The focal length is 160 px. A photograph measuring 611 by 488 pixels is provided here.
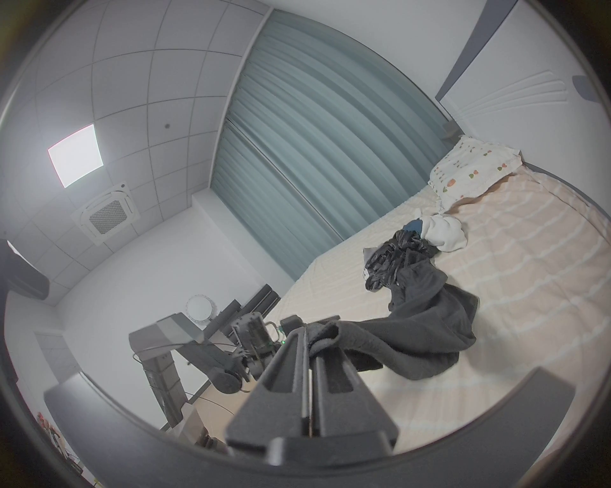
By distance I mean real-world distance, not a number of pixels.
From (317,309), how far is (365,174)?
1.397 m

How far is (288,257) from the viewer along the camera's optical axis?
3070 millimetres

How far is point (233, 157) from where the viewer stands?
2405 millimetres

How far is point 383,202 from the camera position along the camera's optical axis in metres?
1.628

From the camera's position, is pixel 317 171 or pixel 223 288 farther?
pixel 223 288

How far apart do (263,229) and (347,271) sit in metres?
2.284

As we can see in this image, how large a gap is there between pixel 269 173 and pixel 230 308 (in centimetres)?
226.8

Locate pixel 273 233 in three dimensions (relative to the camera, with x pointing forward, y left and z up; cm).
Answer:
(291.9, 55.8, 18.6)

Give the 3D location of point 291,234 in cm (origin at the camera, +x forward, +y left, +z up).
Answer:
(267.4, 21.2, 15.9)

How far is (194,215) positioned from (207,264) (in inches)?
45.86

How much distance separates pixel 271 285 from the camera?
3146mm

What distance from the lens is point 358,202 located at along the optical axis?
5.870ft

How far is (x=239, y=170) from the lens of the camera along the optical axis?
8.154 ft

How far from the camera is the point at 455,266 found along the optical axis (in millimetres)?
380

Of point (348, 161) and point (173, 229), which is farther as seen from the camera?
point (173, 229)

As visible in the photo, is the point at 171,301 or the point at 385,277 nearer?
the point at 385,277

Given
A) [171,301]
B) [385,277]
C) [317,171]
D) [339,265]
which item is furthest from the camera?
[171,301]

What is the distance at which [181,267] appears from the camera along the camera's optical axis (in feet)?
8.797

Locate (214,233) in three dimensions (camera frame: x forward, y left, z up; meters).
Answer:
(3.204, 1.887, 0.239)

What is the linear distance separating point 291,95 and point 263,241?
2481 millimetres

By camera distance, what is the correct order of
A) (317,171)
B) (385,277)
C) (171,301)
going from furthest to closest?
(171,301), (317,171), (385,277)

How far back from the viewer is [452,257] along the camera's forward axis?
415mm

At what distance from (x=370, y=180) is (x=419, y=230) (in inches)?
48.52
